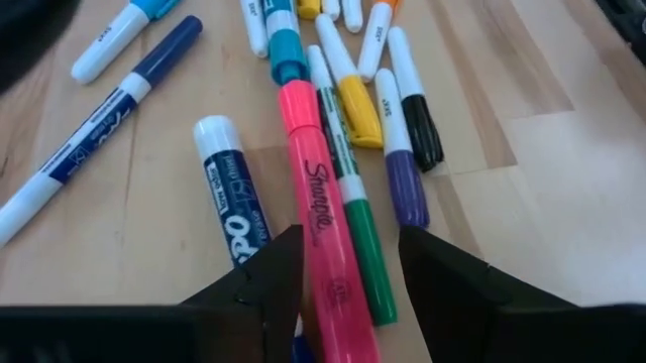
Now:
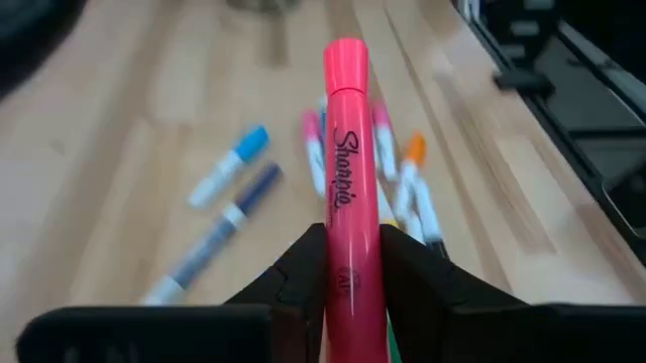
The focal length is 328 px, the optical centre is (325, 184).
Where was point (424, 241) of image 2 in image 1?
[398, 100]
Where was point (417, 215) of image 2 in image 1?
[389, 69]
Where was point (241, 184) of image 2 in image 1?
[148, 47]
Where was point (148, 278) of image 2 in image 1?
[15, 176]
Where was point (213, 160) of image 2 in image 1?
[106, 19]
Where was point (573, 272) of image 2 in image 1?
[594, 130]
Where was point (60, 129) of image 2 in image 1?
out of view
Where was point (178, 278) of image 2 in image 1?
[54, 173]
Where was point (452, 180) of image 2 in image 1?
[438, 27]
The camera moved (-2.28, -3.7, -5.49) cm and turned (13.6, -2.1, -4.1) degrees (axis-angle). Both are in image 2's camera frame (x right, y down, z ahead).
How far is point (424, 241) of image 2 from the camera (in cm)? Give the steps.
Same point in image 1: (398, 100)
Lens distortion: small
With the camera's turn undone = (398, 100) rotated by (-13.6, 2.1, 4.1) degrees = (411, 185)
Parallax in y = 185 - 241 = -56 px
Pixels from centre = 185 - 184 = 1 px
Depth = (focal length × move down - pixels from centre × move ahead) / parallax = (328 × (-3.7) - 1 × (-5.49)) / (-56) = (-1213.6 - (-5.49)) / (-56) = -1208.11 / (-56) = 21.6 cm
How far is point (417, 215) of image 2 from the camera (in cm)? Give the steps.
Same point in image 1: (389, 69)
Lens distortion: small
With the camera's turn undone = (389, 69) rotated by (-13.6, 2.1, 4.1) degrees = (403, 156)
Parallax in y = 156 - 215 = -59 px
Pixels from centre = 156 - 184 = -28 px
Depth = (focal length × move down - pixels from centre × move ahead) / parallax = (328 × (-3.7) - (-28) × (-5.49)) / (-59) = (-1213.6 - 153.72) / (-59) = -1367.32 / (-59) = 23.2 cm
